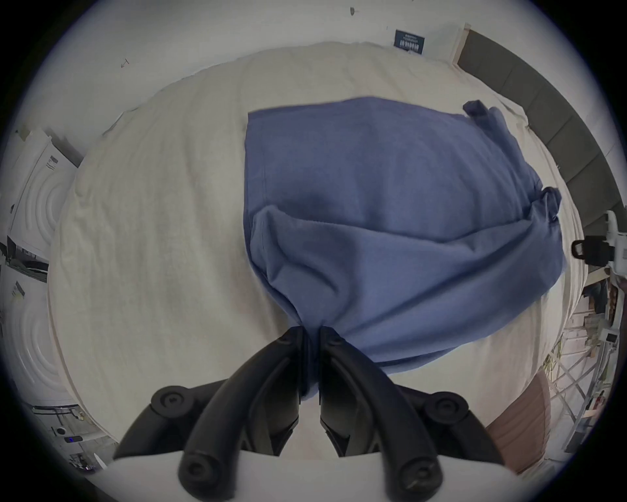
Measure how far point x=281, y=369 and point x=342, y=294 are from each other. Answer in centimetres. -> 8.9
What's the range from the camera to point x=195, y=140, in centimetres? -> 21.4
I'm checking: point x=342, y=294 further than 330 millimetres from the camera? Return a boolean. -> false
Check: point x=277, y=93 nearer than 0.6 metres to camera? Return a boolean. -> true
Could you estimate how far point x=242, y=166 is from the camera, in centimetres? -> 19.2
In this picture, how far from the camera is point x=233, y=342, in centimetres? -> 14.3
